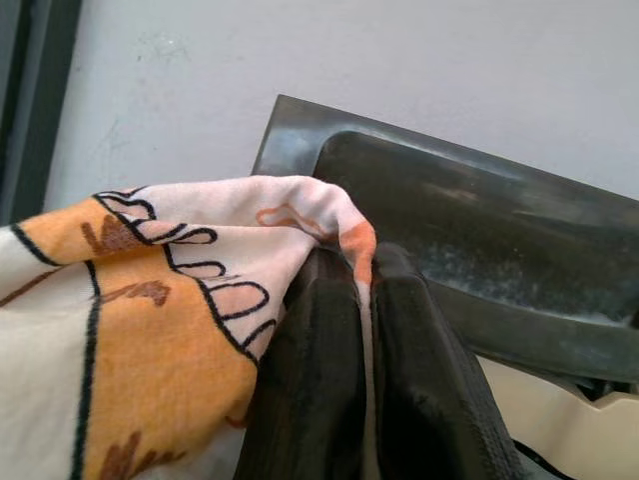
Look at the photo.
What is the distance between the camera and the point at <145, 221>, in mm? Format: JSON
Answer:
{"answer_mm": 72}
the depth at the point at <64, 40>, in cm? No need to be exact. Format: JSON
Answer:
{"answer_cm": 51}
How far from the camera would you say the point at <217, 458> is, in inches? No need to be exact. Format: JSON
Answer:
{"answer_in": 2}
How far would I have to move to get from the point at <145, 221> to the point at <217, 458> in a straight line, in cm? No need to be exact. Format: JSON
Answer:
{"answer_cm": 4}
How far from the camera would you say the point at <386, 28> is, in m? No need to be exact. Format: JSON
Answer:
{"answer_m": 0.47}
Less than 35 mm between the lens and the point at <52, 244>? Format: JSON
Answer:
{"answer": false}
